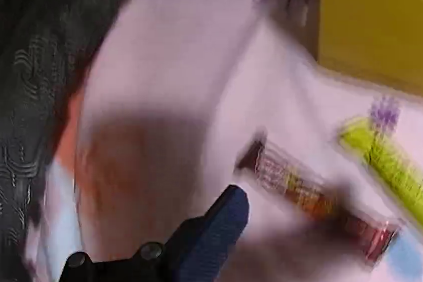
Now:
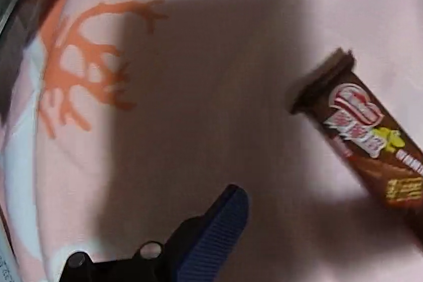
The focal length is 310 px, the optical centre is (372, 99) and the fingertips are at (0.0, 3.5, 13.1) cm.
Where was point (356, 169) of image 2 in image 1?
[285, 197]
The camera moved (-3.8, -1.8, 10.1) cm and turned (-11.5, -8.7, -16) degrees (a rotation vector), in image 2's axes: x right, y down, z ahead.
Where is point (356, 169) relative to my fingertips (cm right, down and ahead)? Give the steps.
Same point in image 1: (285, 197)
Lens distortion: too large to triangulate
Estimated depth ≈ 11.8 cm
Right of the camera = (x − centre x) × depth / focal length = (356 − 372) × 11.8 / 310 = -0.6 cm
Down from the camera = (y − centre y) × depth / focal length = (169 − 99) × 11.8 / 310 = 2.7 cm
From the fingertips = (right, down, depth) − fingertips = (-0.6, 2.7, 11.8) − (0.0, 3.5, 13.1) = (-0.6, -0.8, -1.3) cm
Is that point where the fingertips would close? maybe
